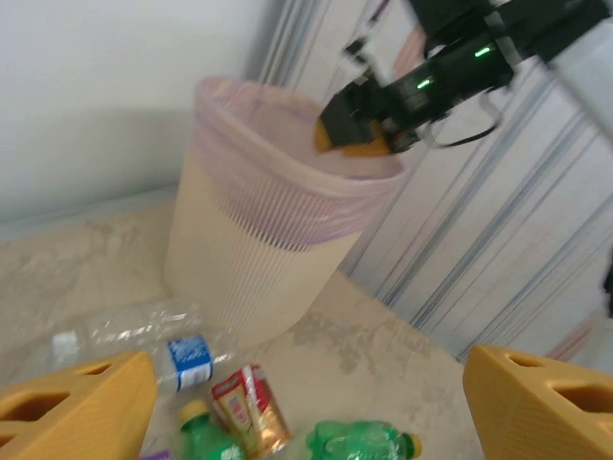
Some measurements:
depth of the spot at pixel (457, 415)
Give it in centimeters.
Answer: 59.2
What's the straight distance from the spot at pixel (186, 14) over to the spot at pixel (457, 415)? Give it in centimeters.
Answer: 81.0
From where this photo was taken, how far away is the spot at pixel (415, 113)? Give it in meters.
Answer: 0.386
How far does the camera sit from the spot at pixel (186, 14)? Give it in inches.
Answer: 25.4
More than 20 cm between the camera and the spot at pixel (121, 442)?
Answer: No.
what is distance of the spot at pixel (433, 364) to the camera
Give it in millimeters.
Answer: 667
